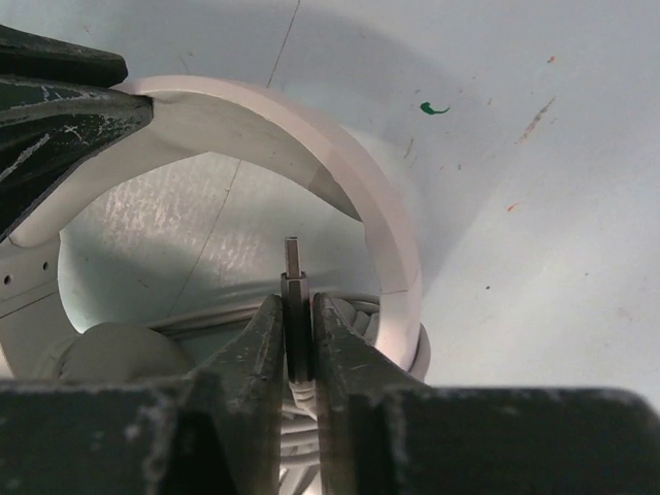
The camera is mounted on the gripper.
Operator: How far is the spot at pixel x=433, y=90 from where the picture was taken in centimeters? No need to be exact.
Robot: 19cm
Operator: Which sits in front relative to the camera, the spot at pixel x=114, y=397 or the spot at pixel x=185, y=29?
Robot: The spot at pixel x=114, y=397
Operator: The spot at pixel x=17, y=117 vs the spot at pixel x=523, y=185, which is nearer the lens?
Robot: The spot at pixel x=17, y=117
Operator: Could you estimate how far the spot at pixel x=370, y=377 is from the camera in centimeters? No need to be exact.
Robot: 8cm
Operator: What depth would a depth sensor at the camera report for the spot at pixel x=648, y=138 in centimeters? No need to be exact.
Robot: 21cm
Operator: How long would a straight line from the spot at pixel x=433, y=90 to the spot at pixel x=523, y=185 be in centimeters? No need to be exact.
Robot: 6cm
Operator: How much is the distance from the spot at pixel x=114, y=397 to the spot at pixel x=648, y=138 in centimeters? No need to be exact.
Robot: 24cm
